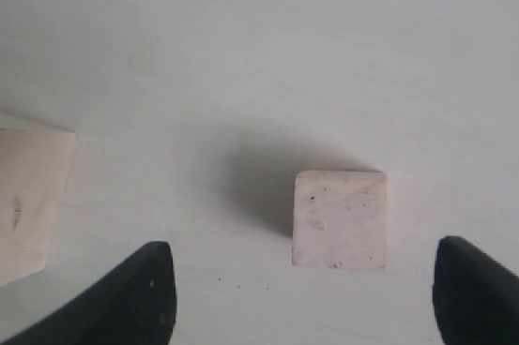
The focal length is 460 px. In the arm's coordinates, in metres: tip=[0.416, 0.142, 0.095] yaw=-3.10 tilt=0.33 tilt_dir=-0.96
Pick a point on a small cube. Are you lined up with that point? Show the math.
Small cube: at (341, 233)
Going straight down, the gripper lands at: (332, 211)
Error right in the picture ≈ 0.005 m
Error up in the picture ≈ -0.009 m
Picture right, in the arm's axes = (cos(yaw), sin(yaw)) = (cos(-3.10), sin(-3.10)) = (-0.999, -0.042)
Picture up, in the arm's axes = (-sin(yaw), cos(yaw)) = (0.042, -0.999)
Move = error right · picture right + error up · picture up = 0.005 · (-0.999, -0.042) + (-0.009) · (0.042, -0.999) = (-0.005, 0.009) m
New position = tip + move = (0.416, 0.142) + (-0.005, 0.009) = (0.411, 0.151) m
Distance to move = √((-0.005)² + 0.009²) = 0.010 m
Lined up (within 0.02 m)? 0.010 < 0.02, so yes
